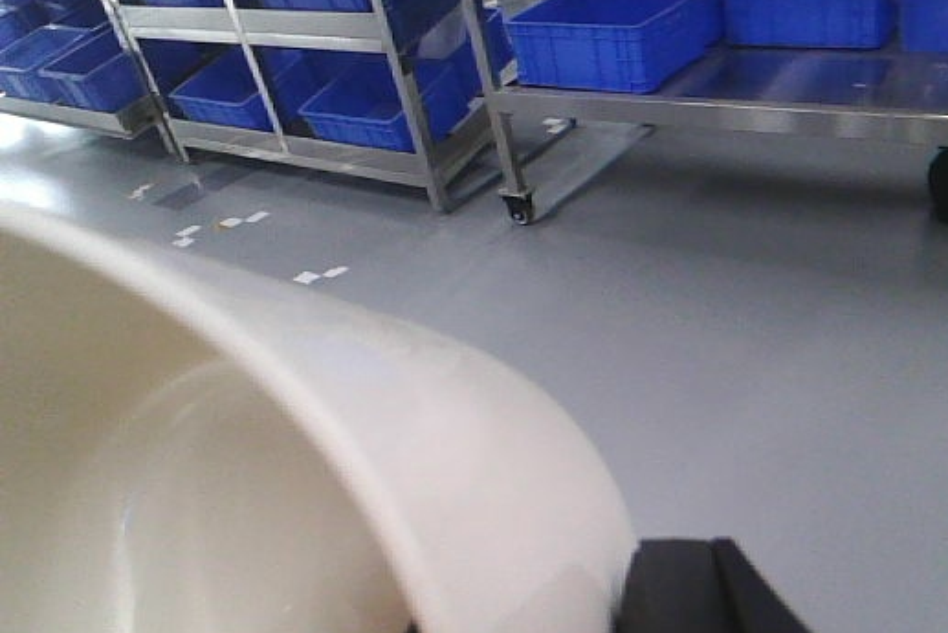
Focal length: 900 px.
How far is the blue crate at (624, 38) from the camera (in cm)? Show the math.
Physical size ≈ 47.1 cm
Endpoints: (510, 36), (702, 41)
Size in the image = √((702 - 510)² + (41 - 36)²) = 192 px
Depth = focal length × physical size / size in the image = 900 × 47.1 / 192 = 220.8 cm
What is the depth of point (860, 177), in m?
2.356
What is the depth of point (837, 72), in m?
2.019
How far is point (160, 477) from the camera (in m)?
0.167
